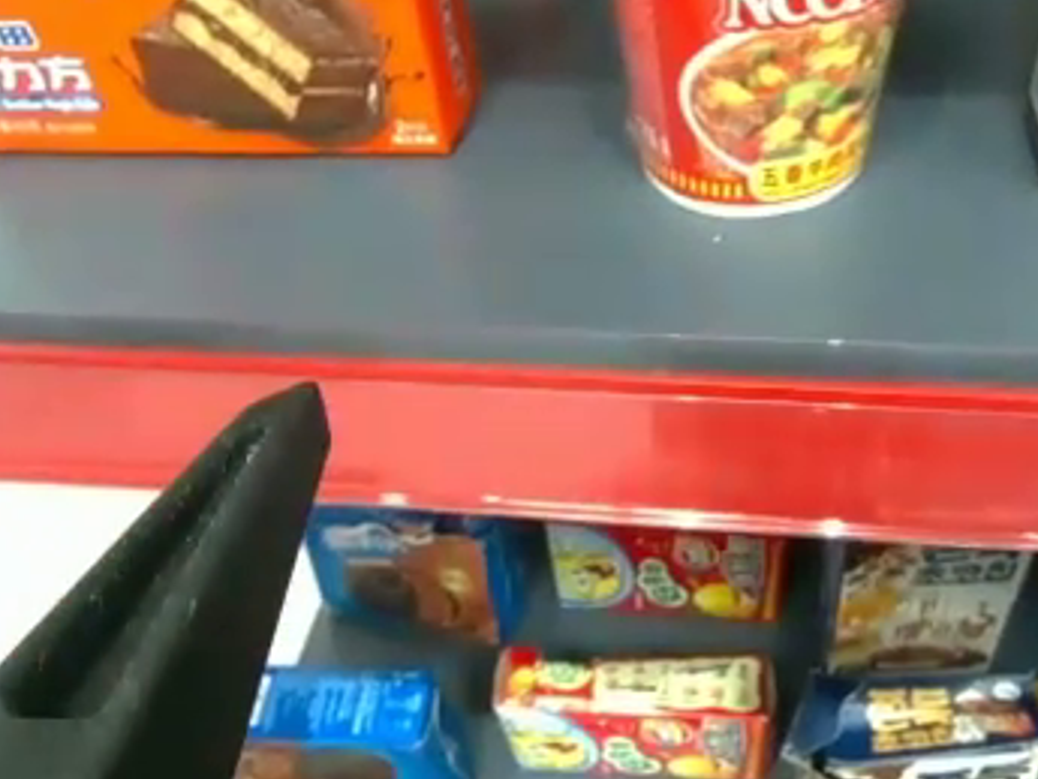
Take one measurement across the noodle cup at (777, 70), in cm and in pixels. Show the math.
Physical size ≈ 6.6 cm
Edge pixels: (627, 70), (886, 70)
Size in the image = 886 - 627 = 259 px
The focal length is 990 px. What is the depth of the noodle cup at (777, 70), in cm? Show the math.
Depth = focal length × physical size / size in the image = 990 × 6.6 / 259 = 25.2 cm
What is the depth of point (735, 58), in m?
0.234
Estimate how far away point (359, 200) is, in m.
0.291
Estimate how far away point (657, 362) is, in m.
0.246
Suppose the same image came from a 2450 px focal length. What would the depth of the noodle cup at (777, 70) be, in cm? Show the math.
Depth = focal length × physical size / size in the image = 2450 × 6.6 / 259 = 62.4 cm
